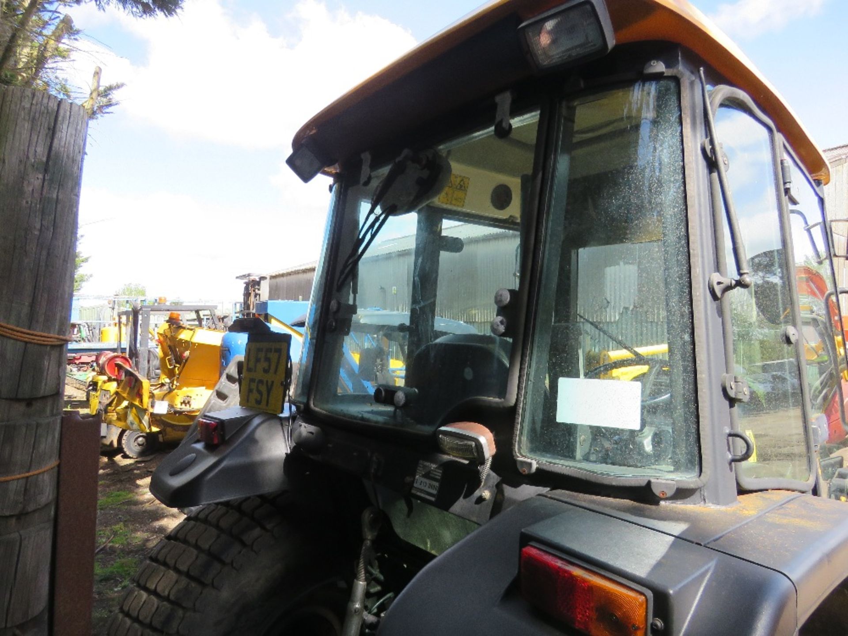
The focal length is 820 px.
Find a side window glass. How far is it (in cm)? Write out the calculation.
Pixel: (762, 306)
Endpoints: (743, 113), (779, 477)
Size in pixels = √((779 - 743)² + (477 - 113)²) = 366 px
Actual size ≈ 98.0 cm
Distance from the camera = focal length × actual size / size in pixels = 820 × 98.0 / 366 = 219.6 cm
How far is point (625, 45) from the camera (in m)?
1.973
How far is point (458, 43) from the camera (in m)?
2.106
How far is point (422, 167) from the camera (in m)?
2.444
